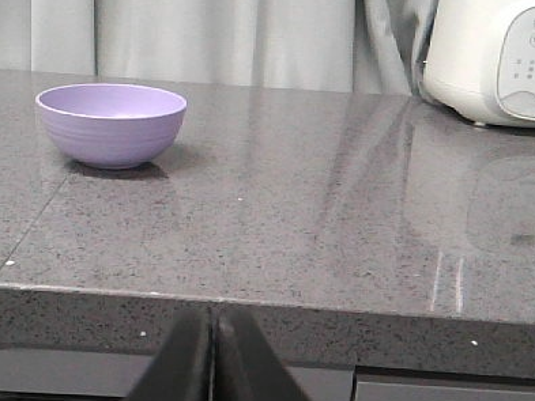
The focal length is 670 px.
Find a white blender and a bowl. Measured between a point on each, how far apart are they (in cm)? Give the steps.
White blender: at (530, 49), depth ≈ 76.2 cm
Bowl: at (105, 124), depth ≈ 55.0 cm
Offset across the image ≈ 45.4 cm
Depth offset = 76.2 − 55.0 = 21.2 cm
Total distance = √(offset across the image² + depth offset²) = √(45.4² + 21.2²) = 50.1 cm
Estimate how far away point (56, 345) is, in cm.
42.7
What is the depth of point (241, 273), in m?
0.430
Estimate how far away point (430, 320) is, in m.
0.399
